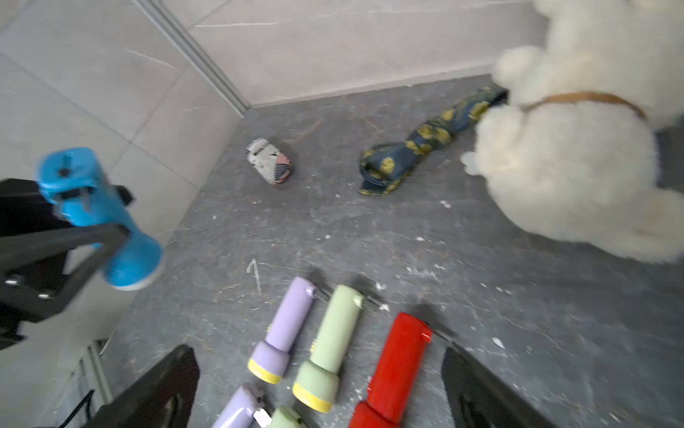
Give the range difference of the spot at 340,205 relative to the spot at 535,88. [cm]

16.4 cm

Give me the depth of the spot at 389,214. [cm]

36.1 cm

From where the camera sits, does the spot at 506,413 lie nearer than the spot at 129,232? (Y/N)

Y

How far is the spot at 340,205 from the spot at 129,232 in cm?

28.0 cm

Which has the lower depth value, the spot at 115,178 or the spot at 399,131?

the spot at 399,131

